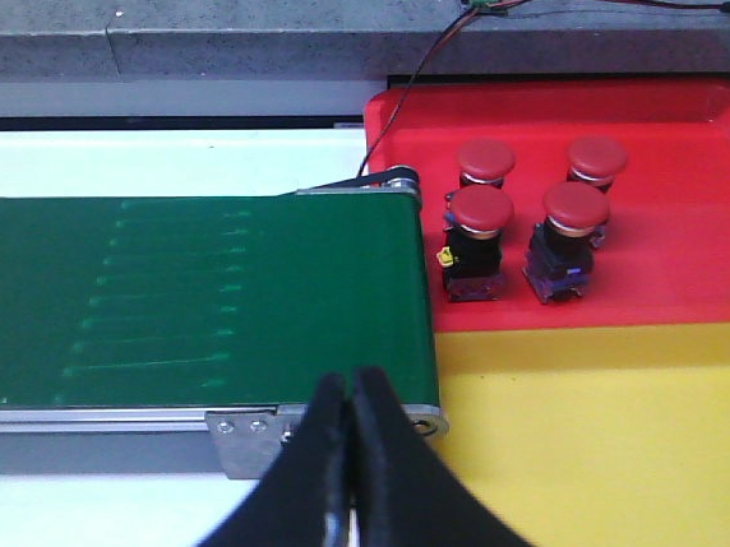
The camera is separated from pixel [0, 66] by 19.4 in.
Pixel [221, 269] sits 14.0 in from the camera.
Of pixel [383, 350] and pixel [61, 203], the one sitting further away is pixel [61, 203].
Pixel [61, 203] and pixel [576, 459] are 13.4 in apart.
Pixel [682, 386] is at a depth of 15.1 in.
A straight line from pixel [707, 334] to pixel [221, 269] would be 11.2 in long.
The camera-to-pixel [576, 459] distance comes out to 13.9 in.
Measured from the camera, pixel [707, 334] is 14.9 in away.
